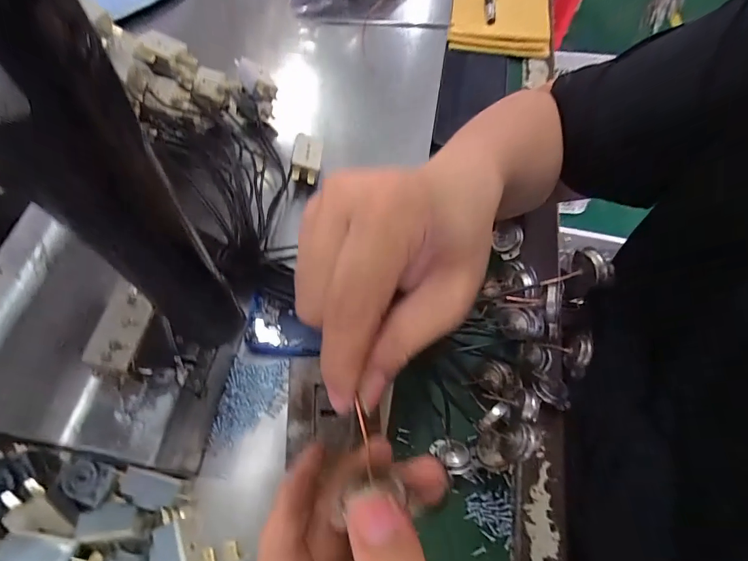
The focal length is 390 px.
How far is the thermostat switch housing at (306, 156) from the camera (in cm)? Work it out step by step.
Opposite edges: (310, 135), (303, 182)
Actual size ≈ 4.5 cm
Size in pixels = √((310 − 303)² + (182 − 135)²) = 48 px
Depth = focal length × actual size / size in pixels = 390 × 4.5 / 48 = 36.6 cm
